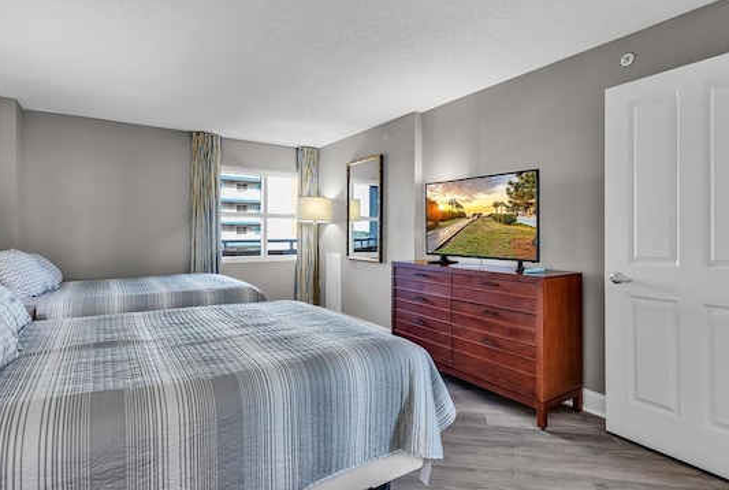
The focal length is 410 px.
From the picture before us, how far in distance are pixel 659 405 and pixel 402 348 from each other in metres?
1.56

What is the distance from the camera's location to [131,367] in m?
1.60

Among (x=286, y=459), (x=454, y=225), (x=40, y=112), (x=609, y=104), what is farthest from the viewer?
(x=40, y=112)

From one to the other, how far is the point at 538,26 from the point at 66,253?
197 inches

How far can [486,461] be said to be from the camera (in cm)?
220

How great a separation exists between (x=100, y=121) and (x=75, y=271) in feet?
5.57

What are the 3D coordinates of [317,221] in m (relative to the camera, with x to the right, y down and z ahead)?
(-0.61, -0.32, 5.41)

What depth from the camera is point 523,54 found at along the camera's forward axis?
281cm

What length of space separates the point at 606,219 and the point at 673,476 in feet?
4.59

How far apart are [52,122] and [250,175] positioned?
220 cm

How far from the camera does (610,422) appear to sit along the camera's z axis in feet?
8.02

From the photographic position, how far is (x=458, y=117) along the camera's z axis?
379 centimetres

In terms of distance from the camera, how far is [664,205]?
7.11ft

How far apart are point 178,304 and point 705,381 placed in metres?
3.66

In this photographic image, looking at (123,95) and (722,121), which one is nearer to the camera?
(722,121)

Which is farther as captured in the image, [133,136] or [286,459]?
[133,136]

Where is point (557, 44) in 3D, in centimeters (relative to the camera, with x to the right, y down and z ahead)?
(130, -135, 266)

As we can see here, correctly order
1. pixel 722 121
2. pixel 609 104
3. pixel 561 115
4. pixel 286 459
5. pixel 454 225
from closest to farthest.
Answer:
pixel 286 459 → pixel 722 121 → pixel 609 104 → pixel 561 115 → pixel 454 225

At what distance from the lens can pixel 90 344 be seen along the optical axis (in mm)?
1917

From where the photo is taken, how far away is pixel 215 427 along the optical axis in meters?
1.36

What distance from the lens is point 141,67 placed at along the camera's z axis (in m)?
3.14

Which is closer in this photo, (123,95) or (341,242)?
(123,95)

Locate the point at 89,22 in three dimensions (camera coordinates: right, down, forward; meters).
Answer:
(-1.64, -1.33, 2.46)
